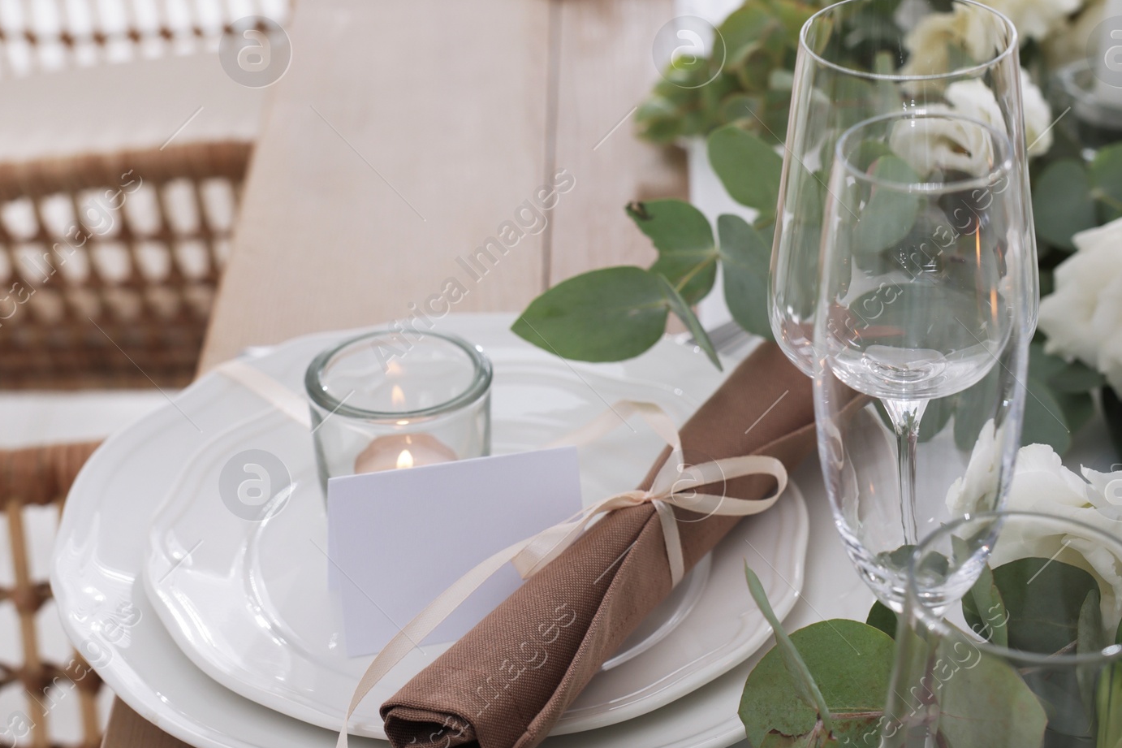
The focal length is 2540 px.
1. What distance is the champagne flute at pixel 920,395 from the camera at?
72.9 centimetres
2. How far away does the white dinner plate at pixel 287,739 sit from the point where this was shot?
77.8 centimetres
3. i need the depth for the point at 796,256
75.5 centimetres
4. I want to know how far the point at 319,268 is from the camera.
106.9 centimetres
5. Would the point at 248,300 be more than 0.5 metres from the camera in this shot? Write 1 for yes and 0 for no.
1
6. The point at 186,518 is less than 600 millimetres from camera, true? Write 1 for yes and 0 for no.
0
